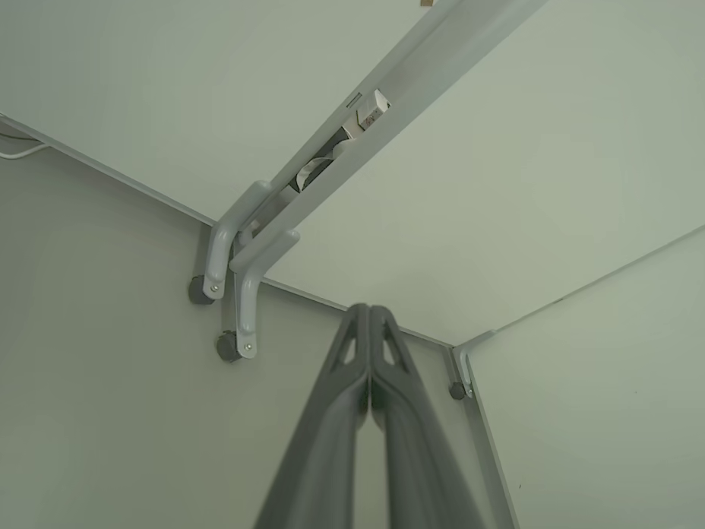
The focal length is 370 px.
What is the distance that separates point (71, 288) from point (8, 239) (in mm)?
99

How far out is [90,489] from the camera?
413 millimetres

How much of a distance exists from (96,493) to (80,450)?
5.3cm

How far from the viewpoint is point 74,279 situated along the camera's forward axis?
1.742 ft

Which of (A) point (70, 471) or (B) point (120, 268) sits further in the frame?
(B) point (120, 268)

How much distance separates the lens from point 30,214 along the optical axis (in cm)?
54.1

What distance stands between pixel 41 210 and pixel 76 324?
0.626 feet

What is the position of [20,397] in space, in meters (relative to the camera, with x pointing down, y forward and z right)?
(0.150, 0.419, -0.374)

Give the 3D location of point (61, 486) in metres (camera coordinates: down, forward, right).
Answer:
(0.242, 0.398, -0.317)

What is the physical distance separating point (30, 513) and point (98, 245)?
358 mm

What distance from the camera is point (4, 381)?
16.42 inches

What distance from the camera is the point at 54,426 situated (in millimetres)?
424

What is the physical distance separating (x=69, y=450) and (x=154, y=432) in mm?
93

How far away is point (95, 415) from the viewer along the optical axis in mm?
457

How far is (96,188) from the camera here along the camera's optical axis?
25.14 inches

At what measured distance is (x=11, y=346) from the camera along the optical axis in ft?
1.447

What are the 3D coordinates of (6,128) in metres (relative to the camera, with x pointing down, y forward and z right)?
(-0.203, 0.568, -0.516)

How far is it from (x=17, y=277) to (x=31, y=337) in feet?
0.284

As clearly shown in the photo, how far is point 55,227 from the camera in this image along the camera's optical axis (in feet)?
1.821
